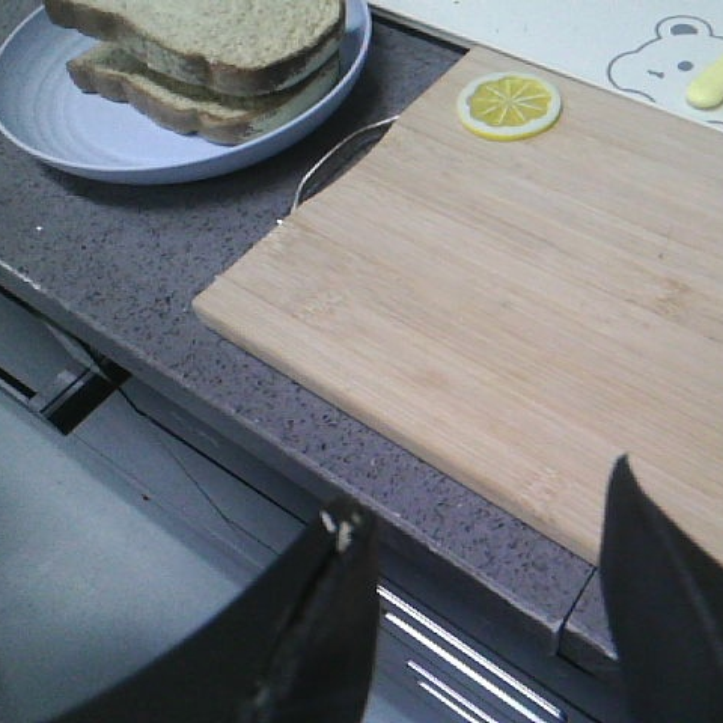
- In the direction the fingers point, how far is the plate at pixel (88, 136) ahead of the jaws? Answer in a sentence.
- I'd say 35.6 centimeters.
- Does the bare top bread at pixel (231, 45) lie closer than 20 centimeters to the tips of the claw? Return a boolean.
- False
- teleop check: sideways distance from claw to the plate at pixel (88, 136)? Answer in a sentence.
- It's 23.1 centimeters left.
